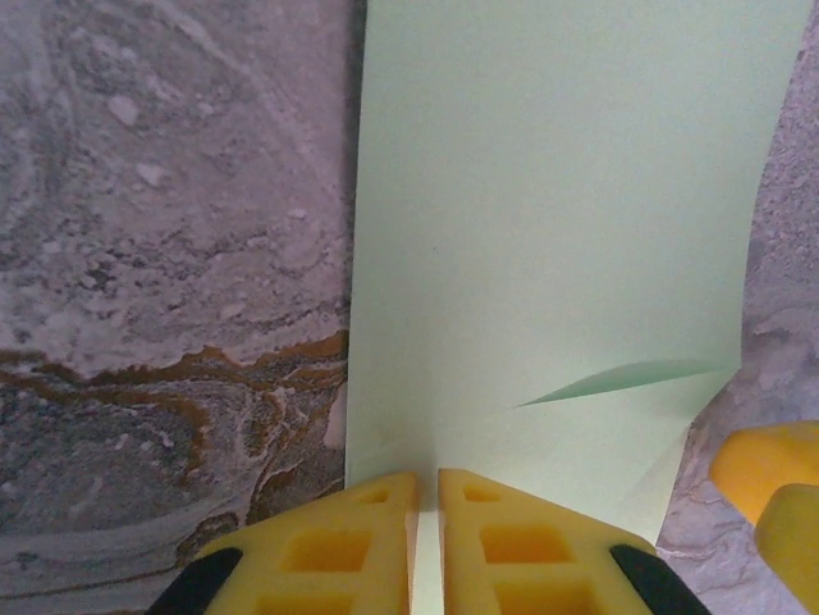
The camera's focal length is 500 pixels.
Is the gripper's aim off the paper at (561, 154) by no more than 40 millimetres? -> No
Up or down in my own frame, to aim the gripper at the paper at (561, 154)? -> up
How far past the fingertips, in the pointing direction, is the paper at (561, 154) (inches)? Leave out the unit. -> 0.7
